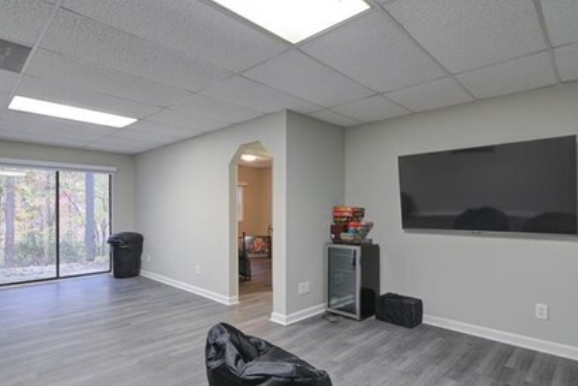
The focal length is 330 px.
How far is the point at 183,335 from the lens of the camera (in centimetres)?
329

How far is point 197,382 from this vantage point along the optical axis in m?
2.38

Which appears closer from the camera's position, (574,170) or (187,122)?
(574,170)

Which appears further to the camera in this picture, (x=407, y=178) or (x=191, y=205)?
(x=191, y=205)

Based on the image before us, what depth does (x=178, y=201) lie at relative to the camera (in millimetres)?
5434

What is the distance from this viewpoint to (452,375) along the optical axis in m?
2.58

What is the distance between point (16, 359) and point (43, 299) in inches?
86.0

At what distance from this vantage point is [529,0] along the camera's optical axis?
1.88m

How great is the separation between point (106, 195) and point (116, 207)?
11.8 inches

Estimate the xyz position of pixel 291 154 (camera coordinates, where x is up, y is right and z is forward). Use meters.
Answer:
(0.43, 0.02, 3.85)

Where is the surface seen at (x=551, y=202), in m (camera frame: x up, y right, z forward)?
(-0.10, 2.30, 2.99)

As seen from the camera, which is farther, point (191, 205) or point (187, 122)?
point (191, 205)

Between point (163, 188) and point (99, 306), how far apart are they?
7.42 feet

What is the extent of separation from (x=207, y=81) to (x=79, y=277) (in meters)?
5.03

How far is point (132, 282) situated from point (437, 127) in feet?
17.7

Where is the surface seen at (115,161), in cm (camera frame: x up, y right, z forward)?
(59, -347, 643)

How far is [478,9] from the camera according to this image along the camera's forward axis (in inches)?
76.6

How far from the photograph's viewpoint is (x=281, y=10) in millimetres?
1979

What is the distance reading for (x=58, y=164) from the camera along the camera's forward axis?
5.65m

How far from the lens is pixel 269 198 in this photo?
9650 millimetres

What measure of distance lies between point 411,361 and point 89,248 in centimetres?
608

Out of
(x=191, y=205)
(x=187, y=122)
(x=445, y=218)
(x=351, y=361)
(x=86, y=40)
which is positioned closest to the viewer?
(x=86, y=40)

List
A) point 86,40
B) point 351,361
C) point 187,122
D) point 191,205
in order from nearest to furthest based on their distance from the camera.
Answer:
point 86,40
point 351,361
point 187,122
point 191,205
